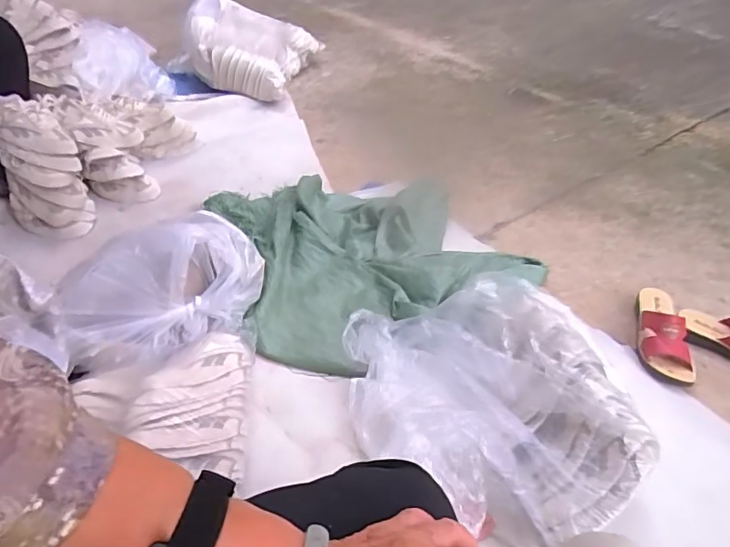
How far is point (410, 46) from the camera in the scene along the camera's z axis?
2.271 meters

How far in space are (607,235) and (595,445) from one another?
71.9cm

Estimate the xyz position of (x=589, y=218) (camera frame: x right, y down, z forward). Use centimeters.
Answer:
(58.0, -14.1, 132.0)

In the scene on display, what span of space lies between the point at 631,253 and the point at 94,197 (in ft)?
4.550

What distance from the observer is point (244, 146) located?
1.600 metres

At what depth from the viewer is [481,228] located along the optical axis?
1.306 metres

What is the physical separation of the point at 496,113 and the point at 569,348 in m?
1.265

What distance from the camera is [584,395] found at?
727 mm

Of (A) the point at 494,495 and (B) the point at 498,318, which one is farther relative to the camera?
(B) the point at 498,318

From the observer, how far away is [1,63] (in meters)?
1.370

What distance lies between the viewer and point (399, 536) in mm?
302

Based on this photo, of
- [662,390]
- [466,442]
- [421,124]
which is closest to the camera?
[466,442]

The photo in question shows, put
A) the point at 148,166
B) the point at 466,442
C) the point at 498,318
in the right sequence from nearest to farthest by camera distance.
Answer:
the point at 466,442
the point at 498,318
the point at 148,166

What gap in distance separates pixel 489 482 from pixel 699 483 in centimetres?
34.7

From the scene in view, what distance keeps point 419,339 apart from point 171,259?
0.434 m

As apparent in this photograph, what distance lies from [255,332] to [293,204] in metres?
0.448

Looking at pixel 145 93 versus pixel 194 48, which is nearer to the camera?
pixel 145 93

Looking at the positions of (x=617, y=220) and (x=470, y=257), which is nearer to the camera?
(x=470, y=257)

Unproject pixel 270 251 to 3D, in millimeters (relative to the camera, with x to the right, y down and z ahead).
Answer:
(-217, -51, 1174)

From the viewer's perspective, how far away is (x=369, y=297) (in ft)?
3.555

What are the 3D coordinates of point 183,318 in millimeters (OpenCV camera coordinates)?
(-314, 77, 883)

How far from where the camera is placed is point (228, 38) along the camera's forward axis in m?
1.863

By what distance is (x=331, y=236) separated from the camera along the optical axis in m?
1.236
